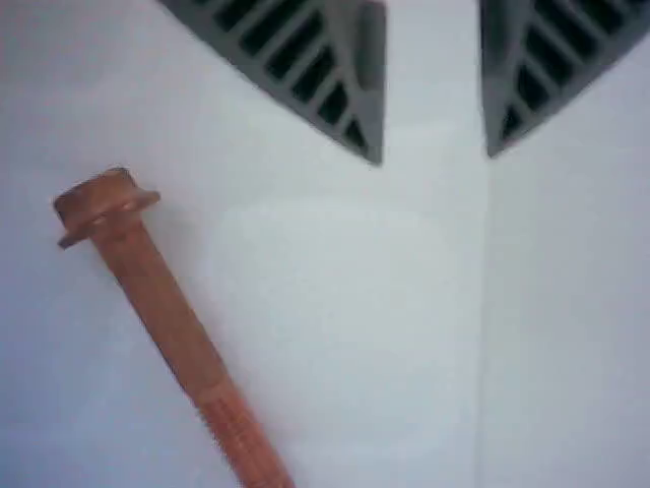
What's the camera's distance to point [558, 246]? Answer: 211 millimetres, roughly.
Give the depth of point [611, 151] relative to the camera. Answer: It's roughly 213 millimetres from the lens.
From this vantage point, how far off is point [458, 220]? Answer: It's 220 millimetres away.
Guess how far point [575, 347] is from the lens. Answer: Looks like 204 millimetres.
How far away from the viewer does point [370, 427] sit? Answer: Looks like 209 millimetres.
I want to know how far point [370, 427] is from point [458, 220]. Answer: They're about 105 millimetres apart.
In this picture, how far from the camera is point [592, 215]? Answer: I'd say 211 millimetres.
Please report the distance between the lens and point [539, 176]. Answer: I'd estimate 217 millimetres.
